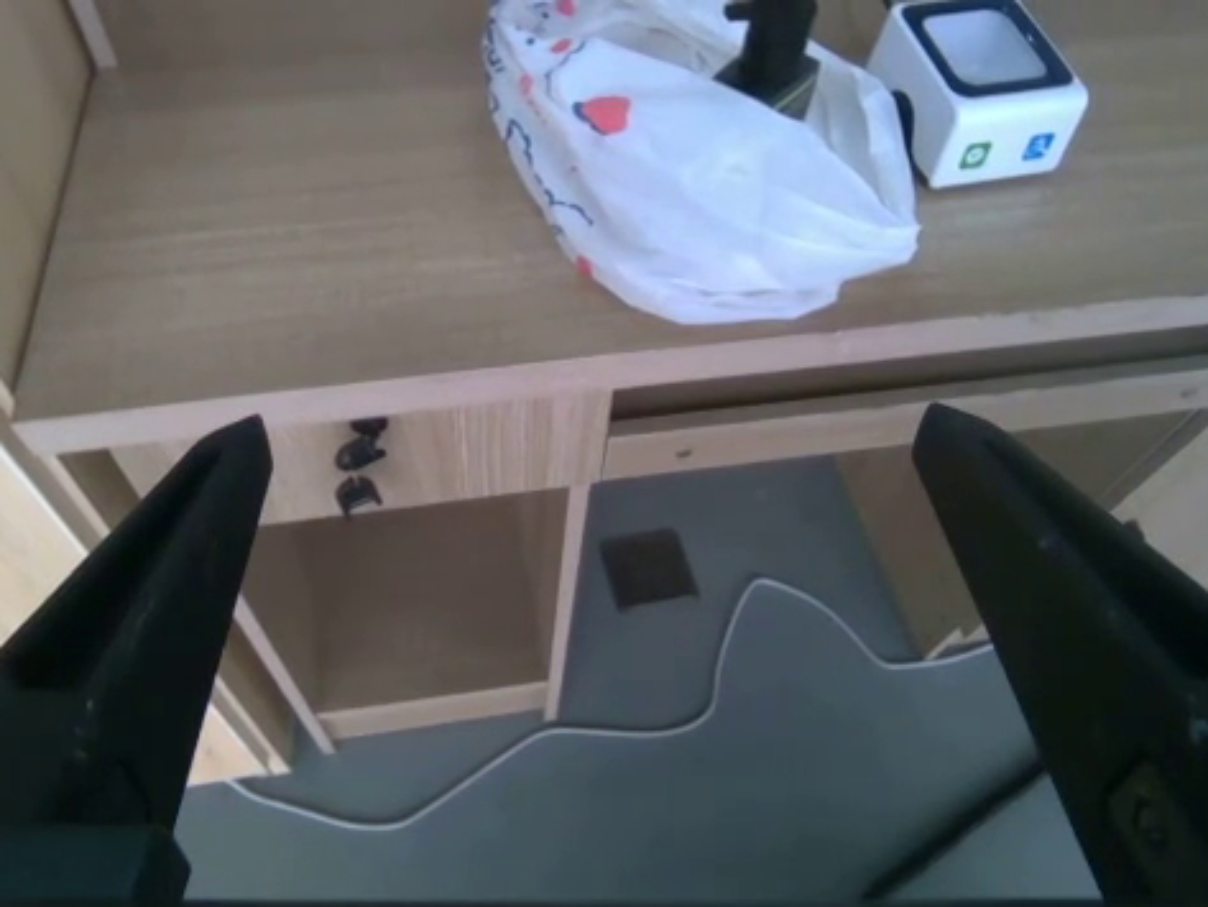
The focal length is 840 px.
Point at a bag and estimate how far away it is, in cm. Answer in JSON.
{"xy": [718, 154], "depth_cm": 40.4}
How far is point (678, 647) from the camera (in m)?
1.09
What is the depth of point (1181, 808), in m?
0.08
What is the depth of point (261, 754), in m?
0.89
